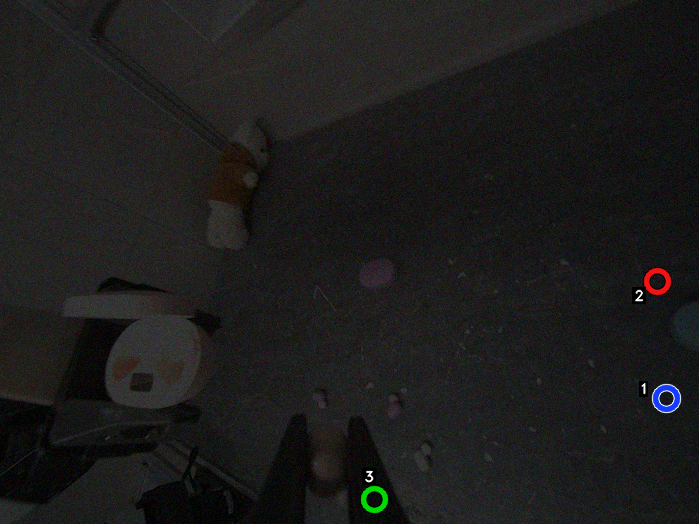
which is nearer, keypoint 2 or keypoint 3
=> keypoint 3
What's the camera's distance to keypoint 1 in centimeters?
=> about 28.7 centimetres
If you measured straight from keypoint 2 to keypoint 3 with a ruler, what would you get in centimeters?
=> about 39.4 centimetres
